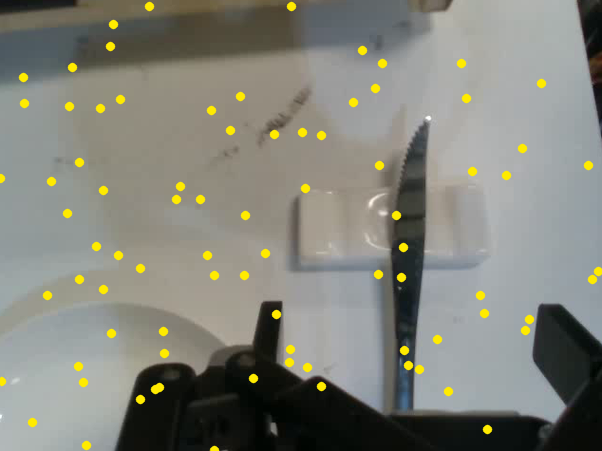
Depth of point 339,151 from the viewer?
Looks like 315 millimetres.
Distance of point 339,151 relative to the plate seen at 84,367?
Estimated: 173 millimetres.
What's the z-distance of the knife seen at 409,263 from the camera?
Estimated at 289 millimetres.
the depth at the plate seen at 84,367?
I'd say 290 millimetres.
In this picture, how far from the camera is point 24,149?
317 millimetres from the camera.
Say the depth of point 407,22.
Approximately 331 millimetres.
